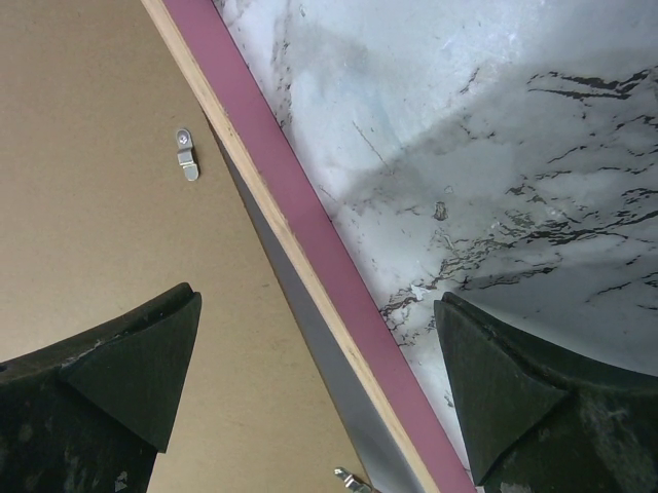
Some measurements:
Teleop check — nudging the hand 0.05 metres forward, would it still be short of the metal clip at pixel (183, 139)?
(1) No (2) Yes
2
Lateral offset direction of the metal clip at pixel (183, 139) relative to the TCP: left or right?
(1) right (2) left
2
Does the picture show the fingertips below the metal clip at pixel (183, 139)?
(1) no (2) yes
2
